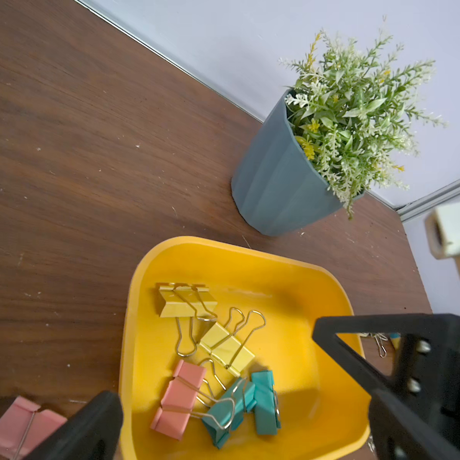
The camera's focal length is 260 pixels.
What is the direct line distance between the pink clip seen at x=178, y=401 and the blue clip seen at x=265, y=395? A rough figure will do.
The Euclidean distance from the pink clip seen at x=178, y=401 to the blue clip seen at x=265, y=395 measures 0.09 m.
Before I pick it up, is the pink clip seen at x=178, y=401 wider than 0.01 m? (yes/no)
yes
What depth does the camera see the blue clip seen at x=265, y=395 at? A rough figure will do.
The depth of the blue clip seen at x=265, y=395 is 0.25 m.
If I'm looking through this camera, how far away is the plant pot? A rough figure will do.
The plant pot lies at roughly 0.28 m from the camera.
